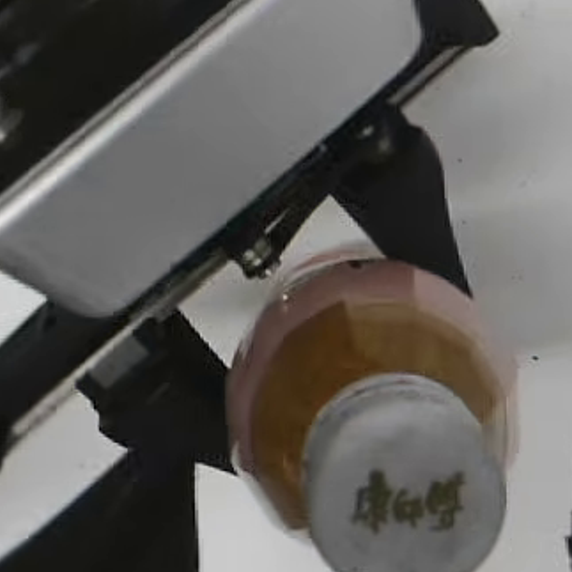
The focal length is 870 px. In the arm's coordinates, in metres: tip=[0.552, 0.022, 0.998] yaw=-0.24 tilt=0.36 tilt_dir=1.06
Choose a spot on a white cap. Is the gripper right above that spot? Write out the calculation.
White cap: pixel (406, 487)
Going straight down, the gripper lands at: (392, 490)
Gap right in the image ≈ 0.000 m
Gap up in the image ≈ 0.006 m
Image right, in the arm's axes = (cos(yaw), sin(yaw)) = (cos(-0.24), sin(-0.24)) = (0.971, -0.238)
Image up, in the arm's axes = (-sin(yaw), cos(yaw)) = (0.238, 0.971)
Move = gap right * image right + gap up * image up = 0.000 * (0.971, -0.238) + 0.006 * (0.238, 0.971) = (0.001, 0.006) m
New position = tip + move = (0.552, 0.022) + (0.001, 0.006) = (0.553, 0.028) m
Distance to move = sqrt(0.001^2 + 0.006^2) = 0.006 m
Lined up (within 0.02 m)? 0.006 < 0.02, so yes
